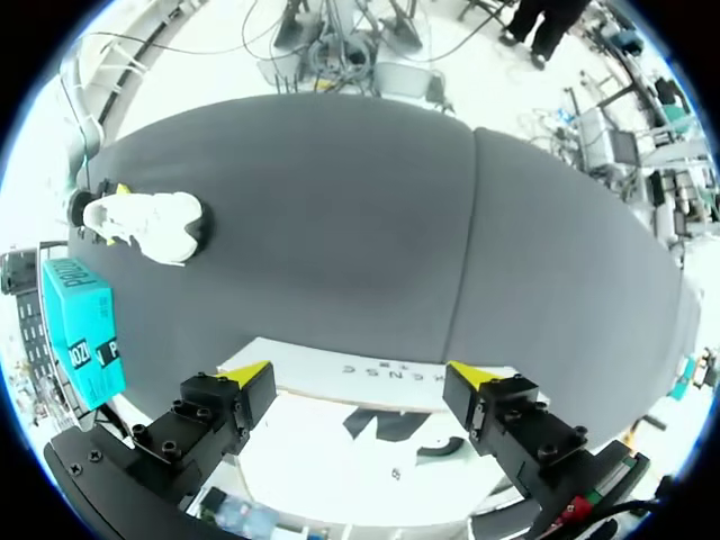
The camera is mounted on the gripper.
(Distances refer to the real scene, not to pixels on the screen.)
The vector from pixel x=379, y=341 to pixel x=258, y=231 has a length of 8.3 inches.
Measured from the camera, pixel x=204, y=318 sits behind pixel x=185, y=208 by 2.5 inches.
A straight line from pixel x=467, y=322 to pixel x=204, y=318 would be 14.8 inches long.
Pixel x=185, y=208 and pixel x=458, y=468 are 18.6 inches apart.
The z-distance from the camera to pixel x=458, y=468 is 7.8 inches.
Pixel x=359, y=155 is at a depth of 10.7 inches.
